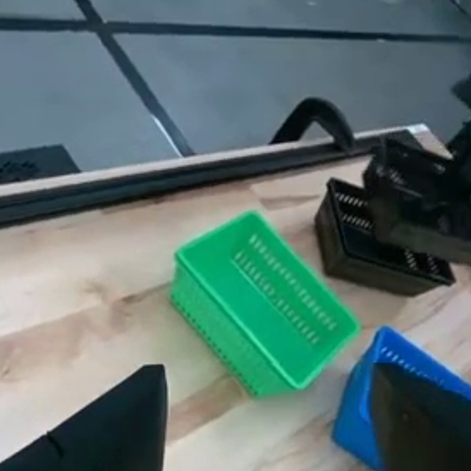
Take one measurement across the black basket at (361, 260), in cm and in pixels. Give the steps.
Physical size: about 15.0 cm
Edge pixels: (320, 210), (416, 293)
Size in the image = sqrt((416 - 320)^2 + (293 - 210)^2) = 127 px
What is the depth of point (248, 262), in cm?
55.3
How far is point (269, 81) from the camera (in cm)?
257.8
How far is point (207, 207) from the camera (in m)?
0.604
